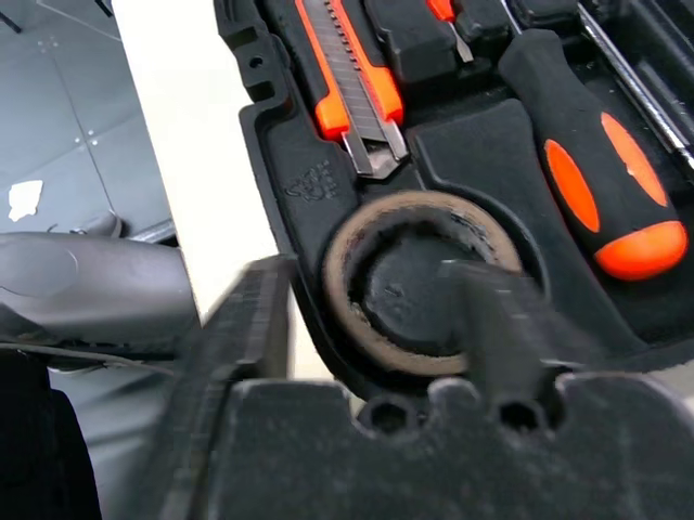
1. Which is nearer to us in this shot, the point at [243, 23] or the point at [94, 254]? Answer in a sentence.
The nearer to the camera, of the point at [243, 23] and the point at [94, 254], is the point at [243, 23].
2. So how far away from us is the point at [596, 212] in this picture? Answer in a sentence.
Along the camera's viewing axis, the point at [596, 212] is 4.7 in out.
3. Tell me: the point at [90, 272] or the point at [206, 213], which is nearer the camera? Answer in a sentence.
Depth-wise, of the point at [90, 272] and the point at [206, 213], the nearer is the point at [206, 213].
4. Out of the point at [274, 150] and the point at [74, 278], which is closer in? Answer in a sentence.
When the point at [274, 150] and the point at [74, 278] are compared by distance to the camera, the closer is the point at [274, 150].
